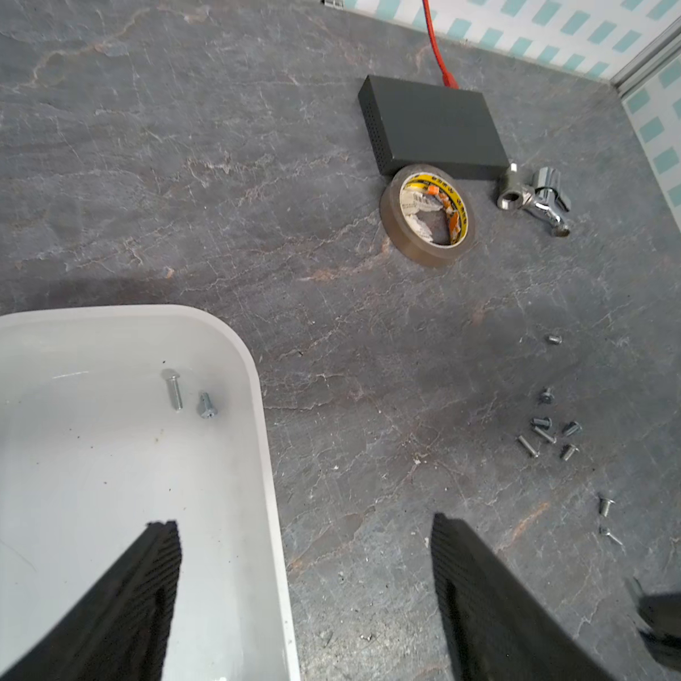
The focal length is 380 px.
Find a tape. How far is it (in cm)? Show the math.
Position in the image: (421, 192)
Edges: (401, 169), (449, 263)
Apparent size = √((449 − 401)² + (263 − 169)²) = 106 px
Actual size ≈ 9.9 cm
Depth = focal length × actual size ÷ apparent size = 380 × 9.9 ÷ 106 = 35.5 cm
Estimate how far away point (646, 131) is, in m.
0.65
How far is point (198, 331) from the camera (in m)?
0.23
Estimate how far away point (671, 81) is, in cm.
61.8
